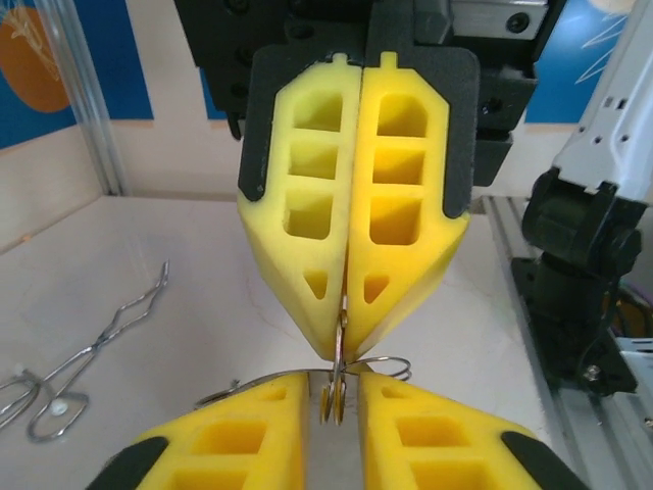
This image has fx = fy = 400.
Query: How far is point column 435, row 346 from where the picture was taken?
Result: 38.8 centimeters
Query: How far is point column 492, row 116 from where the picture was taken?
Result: 12.6 centimeters
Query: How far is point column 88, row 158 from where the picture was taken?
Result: 77.9 centimeters
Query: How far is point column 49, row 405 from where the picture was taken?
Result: 34.2 centimeters
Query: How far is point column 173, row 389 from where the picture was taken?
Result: 35.6 centimeters
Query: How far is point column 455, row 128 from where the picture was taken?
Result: 8.6 centimeters
